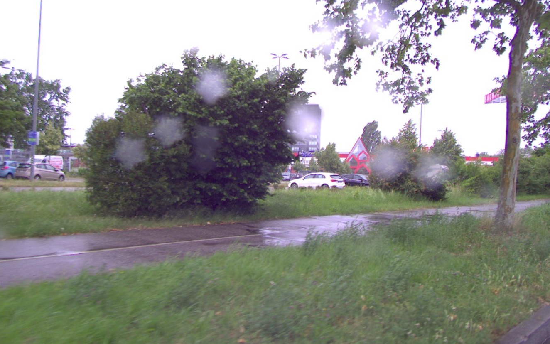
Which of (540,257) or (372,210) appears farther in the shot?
(372,210)

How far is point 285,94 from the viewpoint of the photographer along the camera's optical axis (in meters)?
13.1

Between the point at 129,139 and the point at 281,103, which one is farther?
the point at 281,103

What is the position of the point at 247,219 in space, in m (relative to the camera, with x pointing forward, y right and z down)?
(12.02, -0.83, 1.34)

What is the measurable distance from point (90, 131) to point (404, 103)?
9511 millimetres

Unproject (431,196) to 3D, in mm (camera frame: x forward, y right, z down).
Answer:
(23335, 8544, 1320)

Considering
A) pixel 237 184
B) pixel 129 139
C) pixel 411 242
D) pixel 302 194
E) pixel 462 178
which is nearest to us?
pixel 411 242

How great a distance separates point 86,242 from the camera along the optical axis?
749 centimetres

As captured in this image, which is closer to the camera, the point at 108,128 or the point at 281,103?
the point at 108,128

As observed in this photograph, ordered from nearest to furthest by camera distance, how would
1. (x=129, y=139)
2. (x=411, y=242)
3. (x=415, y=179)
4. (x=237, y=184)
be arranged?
(x=411, y=242) < (x=129, y=139) < (x=237, y=184) < (x=415, y=179)

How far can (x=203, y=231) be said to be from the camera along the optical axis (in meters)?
9.33

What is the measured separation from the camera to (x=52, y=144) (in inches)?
1775

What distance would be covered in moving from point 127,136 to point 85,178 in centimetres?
167

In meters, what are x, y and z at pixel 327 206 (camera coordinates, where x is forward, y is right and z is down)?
(17.55, 2.19, 1.41)

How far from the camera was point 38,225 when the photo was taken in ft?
26.3

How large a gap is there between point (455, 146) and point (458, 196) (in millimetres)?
18703

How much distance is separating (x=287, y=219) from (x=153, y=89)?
542 cm

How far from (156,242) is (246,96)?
221 inches

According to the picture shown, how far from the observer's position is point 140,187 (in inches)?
413

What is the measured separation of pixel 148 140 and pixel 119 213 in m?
2.71

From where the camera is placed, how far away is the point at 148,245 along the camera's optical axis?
750 cm

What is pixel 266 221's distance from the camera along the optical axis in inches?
474

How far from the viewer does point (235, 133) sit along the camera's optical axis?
12.1 m
